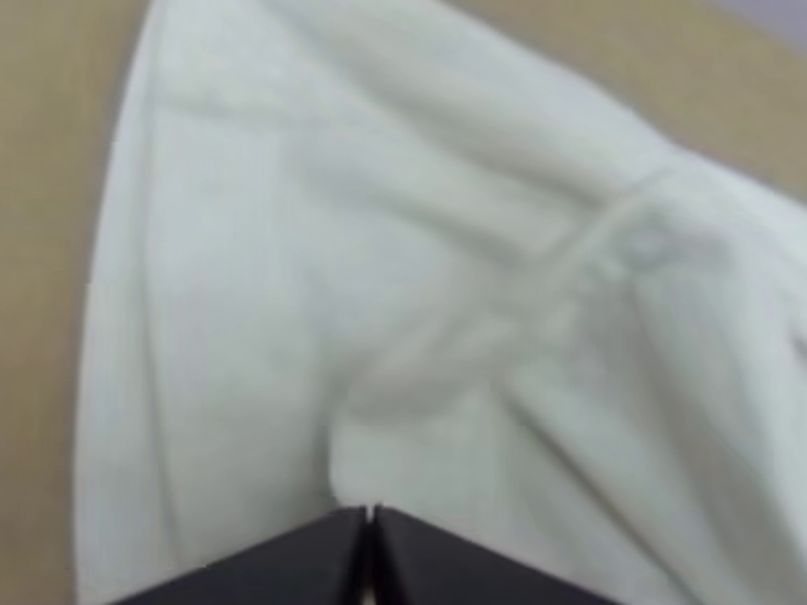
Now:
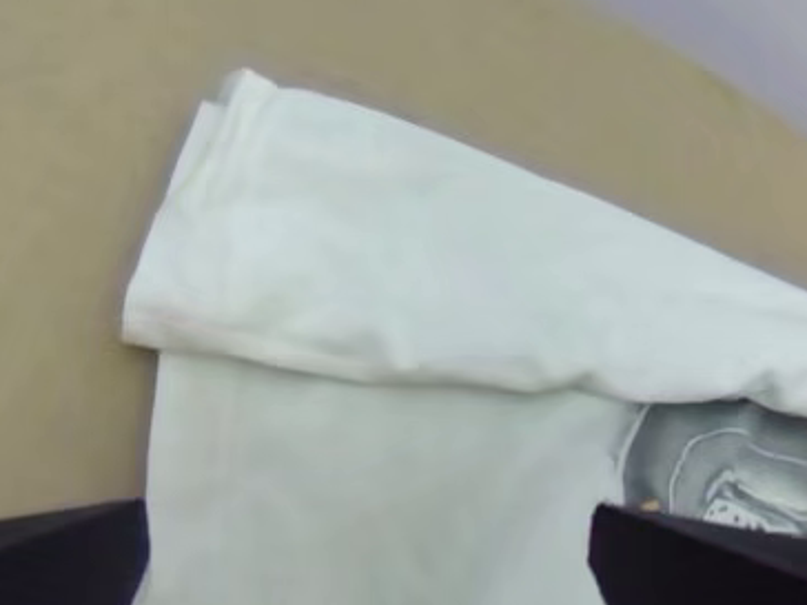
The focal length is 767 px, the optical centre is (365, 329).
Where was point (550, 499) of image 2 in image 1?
out of view
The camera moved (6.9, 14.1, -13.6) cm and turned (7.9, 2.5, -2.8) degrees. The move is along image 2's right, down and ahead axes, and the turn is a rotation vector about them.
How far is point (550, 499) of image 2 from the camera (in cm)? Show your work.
Same point in image 1: out of view, so can't triangulate
Depth by eye ≈ 28.6 cm
